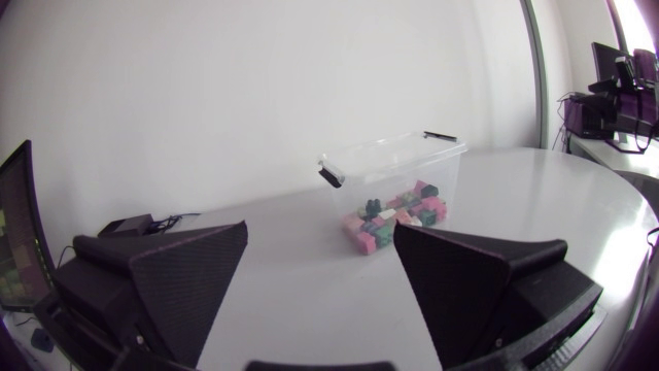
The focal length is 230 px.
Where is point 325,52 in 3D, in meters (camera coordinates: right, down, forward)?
(0.020, -0.374, 0.689)

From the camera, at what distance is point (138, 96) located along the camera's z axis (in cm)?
60.2

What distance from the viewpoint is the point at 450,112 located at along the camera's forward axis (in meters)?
0.829

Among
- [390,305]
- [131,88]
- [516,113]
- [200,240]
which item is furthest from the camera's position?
[516,113]

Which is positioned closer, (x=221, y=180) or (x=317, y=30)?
(x=317, y=30)

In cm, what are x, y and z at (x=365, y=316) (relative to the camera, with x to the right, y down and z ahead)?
(6.7, 22.0, 29.1)

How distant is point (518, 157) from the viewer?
678 mm

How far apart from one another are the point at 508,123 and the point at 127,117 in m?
1.698

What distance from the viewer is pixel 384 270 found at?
1.237 ft

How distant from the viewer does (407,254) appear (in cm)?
9.0

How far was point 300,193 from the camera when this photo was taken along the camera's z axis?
0.784 meters

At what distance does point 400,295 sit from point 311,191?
20.05 inches

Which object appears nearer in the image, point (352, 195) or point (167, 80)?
point (352, 195)

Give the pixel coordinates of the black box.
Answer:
[129, 226]

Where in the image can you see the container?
[391, 154]

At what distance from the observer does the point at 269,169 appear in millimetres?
760

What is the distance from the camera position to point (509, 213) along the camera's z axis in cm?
41.0

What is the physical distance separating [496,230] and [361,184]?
33.1 centimetres

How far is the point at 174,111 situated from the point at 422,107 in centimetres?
88.1
